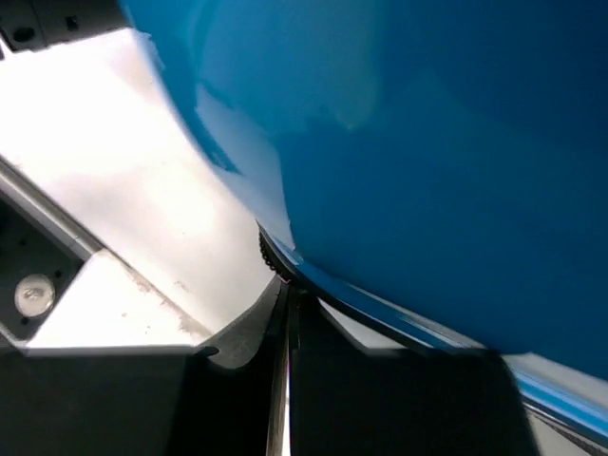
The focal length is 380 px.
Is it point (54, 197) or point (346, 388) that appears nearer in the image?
point (346, 388)

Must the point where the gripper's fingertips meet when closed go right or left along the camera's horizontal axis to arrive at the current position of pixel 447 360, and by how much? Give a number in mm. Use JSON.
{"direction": "right", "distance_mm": 18}

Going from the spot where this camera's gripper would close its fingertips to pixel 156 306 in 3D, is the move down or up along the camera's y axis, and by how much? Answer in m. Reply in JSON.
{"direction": "down", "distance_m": 0.032}

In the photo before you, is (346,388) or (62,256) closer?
(346,388)

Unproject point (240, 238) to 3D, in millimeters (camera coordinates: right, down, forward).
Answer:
(-43, 5, 249)

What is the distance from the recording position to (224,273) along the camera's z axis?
0.25 meters

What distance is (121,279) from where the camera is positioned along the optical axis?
0.26 m

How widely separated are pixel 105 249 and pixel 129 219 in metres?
0.03

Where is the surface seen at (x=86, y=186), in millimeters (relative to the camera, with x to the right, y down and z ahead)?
(-164, -33, 279)

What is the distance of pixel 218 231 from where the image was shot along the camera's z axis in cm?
25.3

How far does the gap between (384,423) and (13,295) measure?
1.088 feet

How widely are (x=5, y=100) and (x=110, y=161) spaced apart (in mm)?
120

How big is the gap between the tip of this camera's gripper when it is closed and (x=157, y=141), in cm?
18.2

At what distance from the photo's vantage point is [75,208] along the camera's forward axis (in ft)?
0.91

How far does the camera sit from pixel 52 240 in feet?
0.90

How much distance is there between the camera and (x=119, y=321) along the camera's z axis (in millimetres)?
256

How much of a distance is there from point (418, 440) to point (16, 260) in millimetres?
336

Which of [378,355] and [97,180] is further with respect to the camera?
[97,180]

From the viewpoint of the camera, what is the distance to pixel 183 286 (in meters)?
0.25

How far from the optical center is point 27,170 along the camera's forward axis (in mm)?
292

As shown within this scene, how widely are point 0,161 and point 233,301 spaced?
0.23 meters

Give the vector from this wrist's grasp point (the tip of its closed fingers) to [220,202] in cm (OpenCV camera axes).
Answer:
(-5.3, -3.8, 10.7)

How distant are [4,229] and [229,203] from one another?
0.18 metres

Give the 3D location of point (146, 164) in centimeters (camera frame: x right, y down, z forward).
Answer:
(-11.5, -4.8, 27.1)

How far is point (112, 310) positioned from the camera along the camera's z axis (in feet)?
0.85
